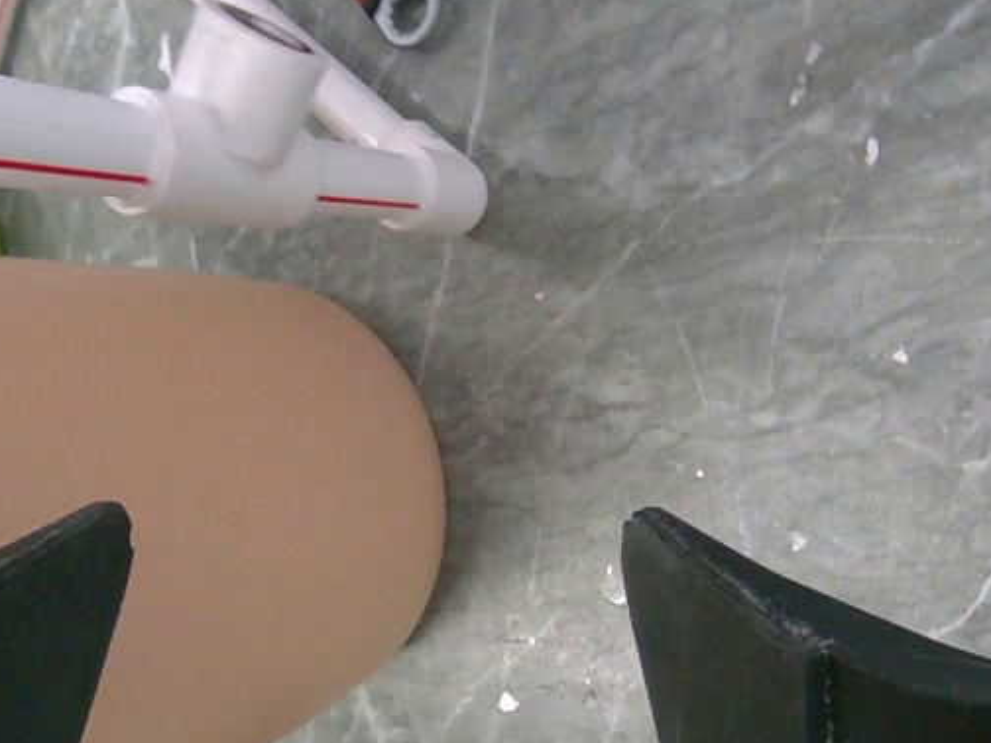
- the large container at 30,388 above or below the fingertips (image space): above
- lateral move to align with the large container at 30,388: left: 99 mm
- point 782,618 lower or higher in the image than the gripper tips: lower
